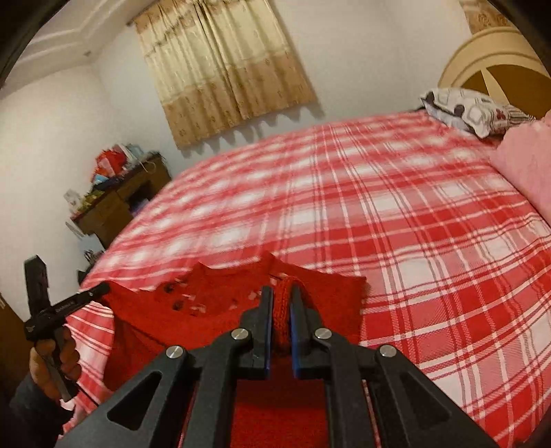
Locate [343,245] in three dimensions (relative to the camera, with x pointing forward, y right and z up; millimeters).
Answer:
(322, 103, -13)

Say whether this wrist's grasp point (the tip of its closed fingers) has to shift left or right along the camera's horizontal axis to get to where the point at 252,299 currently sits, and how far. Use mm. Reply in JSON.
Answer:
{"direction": "left", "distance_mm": 38}

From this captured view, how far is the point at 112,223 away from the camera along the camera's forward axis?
58.13 inches

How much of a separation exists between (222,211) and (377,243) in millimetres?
413

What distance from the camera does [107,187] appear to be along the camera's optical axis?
1.436 metres

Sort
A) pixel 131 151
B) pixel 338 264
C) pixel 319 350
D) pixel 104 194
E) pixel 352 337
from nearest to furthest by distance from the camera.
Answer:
1. pixel 319 350
2. pixel 352 337
3. pixel 338 264
4. pixel 104 194
5. pixel 131 151

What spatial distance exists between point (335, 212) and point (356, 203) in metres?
0.048

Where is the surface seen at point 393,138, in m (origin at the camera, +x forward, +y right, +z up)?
(0.615, 0.412, 0.351)

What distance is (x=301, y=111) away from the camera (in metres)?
1.728

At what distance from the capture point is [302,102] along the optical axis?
162.3 cm

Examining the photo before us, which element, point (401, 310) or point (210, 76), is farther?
point (210, 76)

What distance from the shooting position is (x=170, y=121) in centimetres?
183.6

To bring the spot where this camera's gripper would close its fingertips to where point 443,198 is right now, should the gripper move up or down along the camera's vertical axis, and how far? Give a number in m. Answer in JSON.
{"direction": "up", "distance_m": 0.111}

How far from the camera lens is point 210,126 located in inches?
73.37

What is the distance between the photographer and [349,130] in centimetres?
84.1

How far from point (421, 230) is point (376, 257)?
9.8 centimetres

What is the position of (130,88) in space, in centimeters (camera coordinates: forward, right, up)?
(157.5, -177.0, 178.3)

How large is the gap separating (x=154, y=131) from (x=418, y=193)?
8.677 feet

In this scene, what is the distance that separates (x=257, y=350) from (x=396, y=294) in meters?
0.222

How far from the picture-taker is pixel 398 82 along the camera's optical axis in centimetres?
132.8

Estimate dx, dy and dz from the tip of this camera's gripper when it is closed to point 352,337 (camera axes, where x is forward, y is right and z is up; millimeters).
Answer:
(73, 80, -73)

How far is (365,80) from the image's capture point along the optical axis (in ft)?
4.626

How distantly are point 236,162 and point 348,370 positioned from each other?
38.93 inches

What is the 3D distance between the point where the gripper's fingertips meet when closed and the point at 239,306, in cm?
17.3

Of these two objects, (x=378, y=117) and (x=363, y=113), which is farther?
(x=363, y=113)

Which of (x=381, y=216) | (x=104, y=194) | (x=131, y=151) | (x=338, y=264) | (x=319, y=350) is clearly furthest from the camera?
(x=131, y=151)

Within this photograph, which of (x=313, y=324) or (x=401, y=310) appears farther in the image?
(x=401, y=310)
